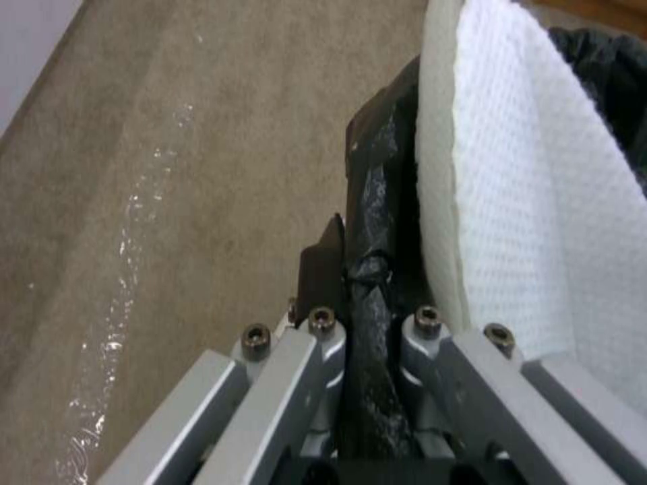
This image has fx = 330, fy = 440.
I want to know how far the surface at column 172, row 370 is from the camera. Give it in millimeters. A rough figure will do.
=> 451 millimetres
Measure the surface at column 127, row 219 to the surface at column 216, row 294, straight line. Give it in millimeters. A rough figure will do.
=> 166 millimetres
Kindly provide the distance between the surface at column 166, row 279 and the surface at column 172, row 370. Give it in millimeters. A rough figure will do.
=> 102 millimetres
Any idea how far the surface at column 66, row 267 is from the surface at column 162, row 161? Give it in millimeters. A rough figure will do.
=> 185 millimetres
